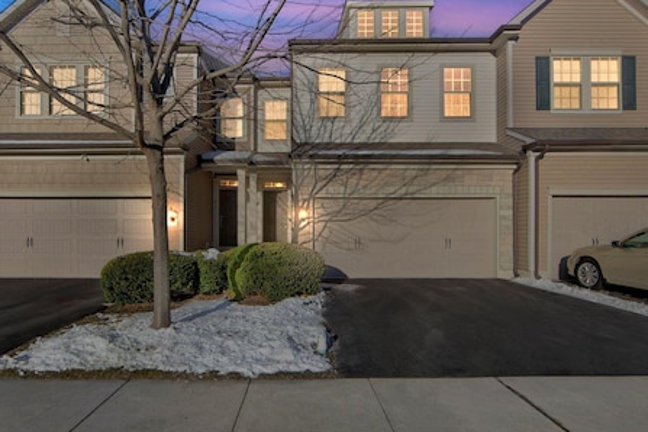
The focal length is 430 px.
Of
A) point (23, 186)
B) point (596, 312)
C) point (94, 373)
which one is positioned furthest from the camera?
point (23, 186)

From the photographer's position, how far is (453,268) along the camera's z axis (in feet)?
39.1

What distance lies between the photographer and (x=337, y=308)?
26.3ft

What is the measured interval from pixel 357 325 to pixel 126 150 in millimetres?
7898

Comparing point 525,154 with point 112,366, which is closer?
point 112,366

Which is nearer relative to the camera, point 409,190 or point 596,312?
point 596,312

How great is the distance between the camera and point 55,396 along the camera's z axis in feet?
12.8

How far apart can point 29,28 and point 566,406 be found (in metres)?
15.5

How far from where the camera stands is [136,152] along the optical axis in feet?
36.6

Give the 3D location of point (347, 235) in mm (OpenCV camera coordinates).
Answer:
(594, 552, 11745)

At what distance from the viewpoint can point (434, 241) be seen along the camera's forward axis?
1197 cm

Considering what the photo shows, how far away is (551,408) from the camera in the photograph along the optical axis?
3997 millimetres

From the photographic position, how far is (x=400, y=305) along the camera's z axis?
8.43 meters

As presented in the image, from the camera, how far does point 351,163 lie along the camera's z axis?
1173 centimetres

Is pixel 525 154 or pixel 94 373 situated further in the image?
pixel 525 154

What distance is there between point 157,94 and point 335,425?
501cm

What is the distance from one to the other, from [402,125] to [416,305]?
20.9ft

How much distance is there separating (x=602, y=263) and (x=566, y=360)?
5402mm

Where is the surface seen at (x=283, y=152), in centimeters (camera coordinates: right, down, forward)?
(-135, -202, 1397)

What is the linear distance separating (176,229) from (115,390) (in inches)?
291

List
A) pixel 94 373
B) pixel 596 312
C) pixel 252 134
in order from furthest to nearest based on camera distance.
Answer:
pixel 252 134 → pixel 596 312 → pixel 94 373

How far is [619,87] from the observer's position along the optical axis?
513 inches

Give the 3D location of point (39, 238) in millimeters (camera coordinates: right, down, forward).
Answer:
(-7736, 613, 11060)
